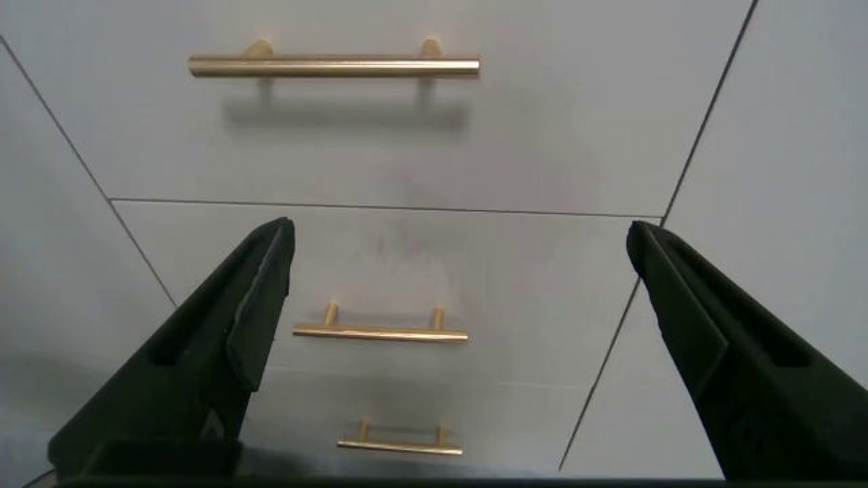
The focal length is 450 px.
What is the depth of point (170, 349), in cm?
7.9
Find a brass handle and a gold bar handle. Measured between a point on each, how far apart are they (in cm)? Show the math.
Brass handle: pixel (330, 330), depth ≈ 40.8 cm
Gold bar handle: pixel (258, 63), depth ≈ 22.3 cm
Difference in the image plane ≈ 17.2 cm
Depth difference = 40.8 - 22.3 = 18.5 cm
Distance = √(difference in the image plane² + depth difference²) = √(17.2² + 18.5²) = 25.3 cm
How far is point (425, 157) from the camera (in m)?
0.29
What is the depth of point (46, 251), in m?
0.38
